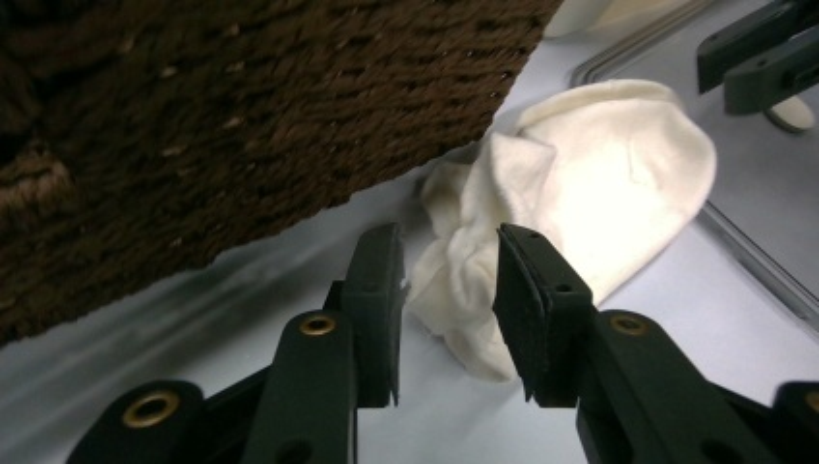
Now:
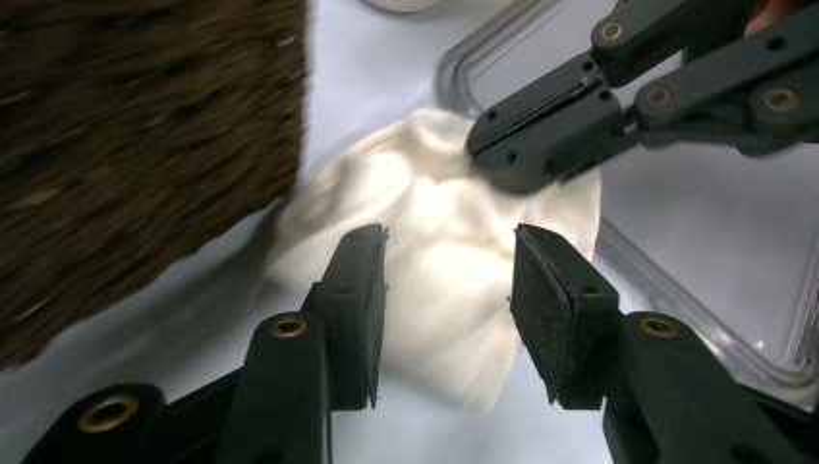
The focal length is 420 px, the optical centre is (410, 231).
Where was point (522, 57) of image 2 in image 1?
[635, 75]
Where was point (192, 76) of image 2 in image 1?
[499, 31]
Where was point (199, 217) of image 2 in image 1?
[441, 135]
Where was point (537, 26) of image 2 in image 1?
[647, 54]
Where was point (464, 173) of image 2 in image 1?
[613, 129]
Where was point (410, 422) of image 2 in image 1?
hidden
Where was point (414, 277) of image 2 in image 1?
[572, 196]
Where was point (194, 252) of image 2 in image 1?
[423, 164]
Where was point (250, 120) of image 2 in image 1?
[495, 72]
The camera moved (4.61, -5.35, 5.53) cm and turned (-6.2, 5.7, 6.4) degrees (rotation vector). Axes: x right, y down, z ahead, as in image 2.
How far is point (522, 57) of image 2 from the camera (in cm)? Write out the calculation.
Match in image 1: (635, 75)
Lens distortion: small
Corrected for the turn = (635, 75) rotated by (6.2, -5.7, -6.4) degrees = (572, 7)
Parallax in x = 572 - 522 = 50 px
Pixels from centre = 572 - 410 = 162 px
Depth = (focal length * move right - pixels from centre * move ahead) / parallax = (420 * 4.61 - 162 * 5.53) / 50 = (1936.2 - 895.86) / 50 = 1040.34 / 50 = 20.8 cm
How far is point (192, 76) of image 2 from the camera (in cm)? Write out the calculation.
Match in image 1: (499, 31)
Lens distortion: small
Corrected for the turn = (499, 31) rotated by (6.2, -5.7, -6.4) degrees = (434, -32)
Parallax in x = 434 - 192 = 242 px
Pixels from centre = 434 - 410 = 24 px
Depth = (focal length * move right - pixels from centre * move ahead) / parallax = (420 * 4.61 - 24 * 5.53) / 242 = (1936.2 - 132.72) / 242 = 1803.48 / 242 = 7.5 cm
